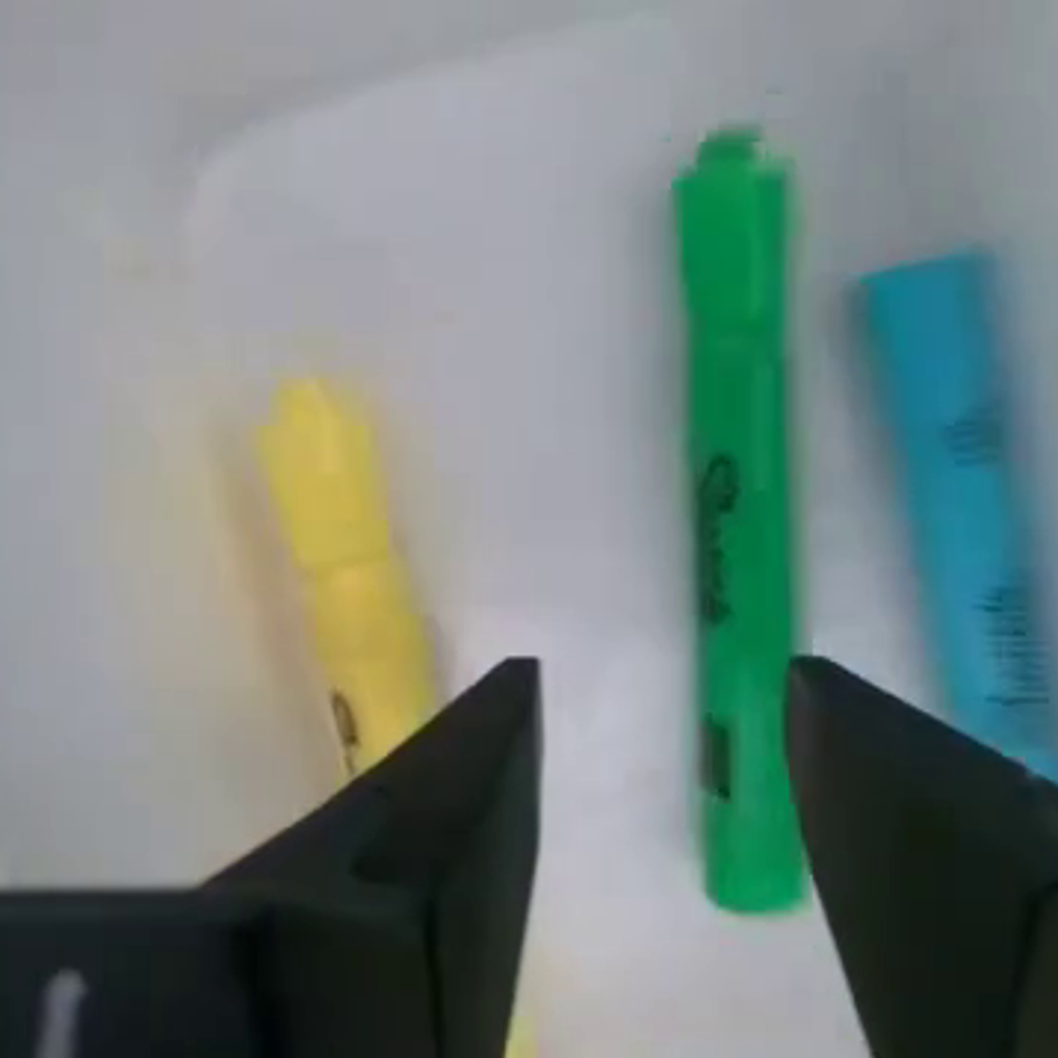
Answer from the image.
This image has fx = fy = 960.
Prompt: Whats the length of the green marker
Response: about 12 centimeters

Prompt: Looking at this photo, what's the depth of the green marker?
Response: about 14 centimeters

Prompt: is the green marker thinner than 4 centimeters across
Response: yes

